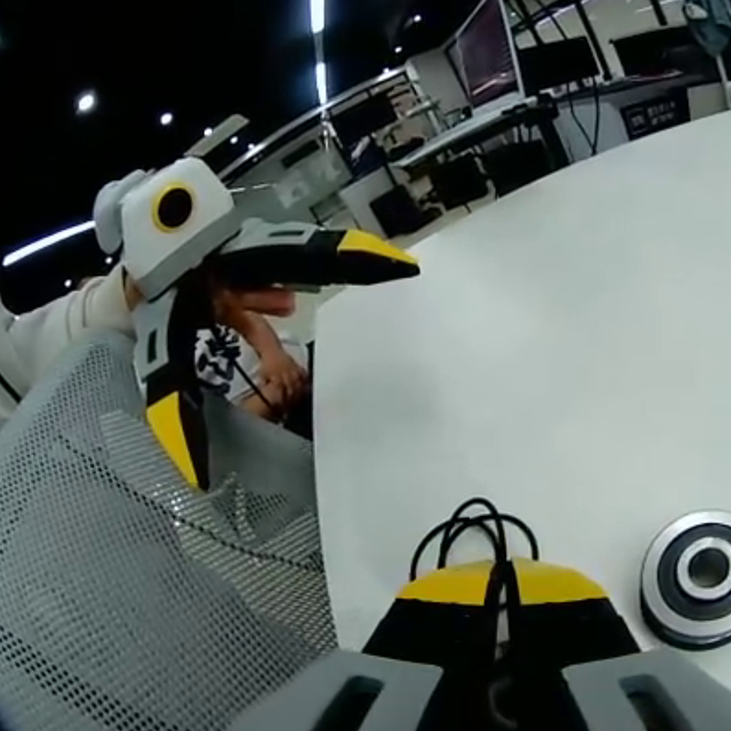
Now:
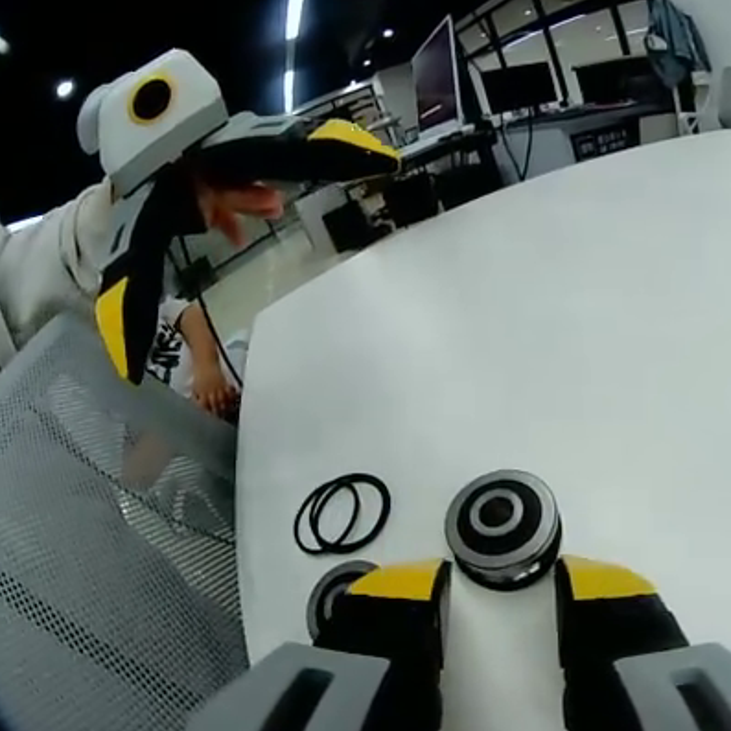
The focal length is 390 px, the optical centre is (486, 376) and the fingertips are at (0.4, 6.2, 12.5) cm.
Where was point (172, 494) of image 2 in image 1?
[233, 511]
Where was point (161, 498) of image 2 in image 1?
[222, 521]
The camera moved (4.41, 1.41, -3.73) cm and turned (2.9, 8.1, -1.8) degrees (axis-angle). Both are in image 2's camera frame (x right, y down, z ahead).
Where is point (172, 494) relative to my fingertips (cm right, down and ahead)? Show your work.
Same point in image 1: (233, 511)
Lens distortion: too large to triangulate
Estimated depth: about 20.6 cm
Right of the camera: about -23.0 cm
Down from the camera: about 8.6 cm
Offset = (right, down, depth) - fingertips = (-23.0, 8.6, 20.6) - (0.4, 6.2, 12.5) = (-23.4, 2.4, 8.1) cm
Between the fingers? no
